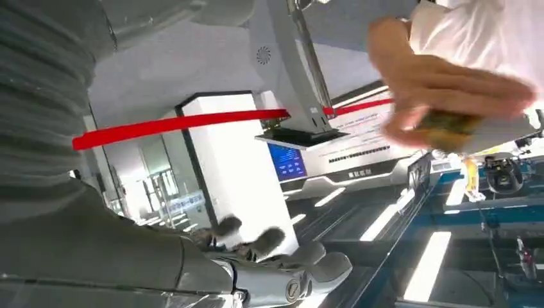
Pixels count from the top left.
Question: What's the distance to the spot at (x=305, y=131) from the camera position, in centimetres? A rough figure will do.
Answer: Roughly 141 centimetres.

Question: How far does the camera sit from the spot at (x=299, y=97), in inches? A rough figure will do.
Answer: Roughly 54 inches.

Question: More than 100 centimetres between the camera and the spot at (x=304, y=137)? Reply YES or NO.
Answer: YES.

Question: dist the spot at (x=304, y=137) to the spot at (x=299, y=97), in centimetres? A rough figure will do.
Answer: Roughly 20 centimetres.

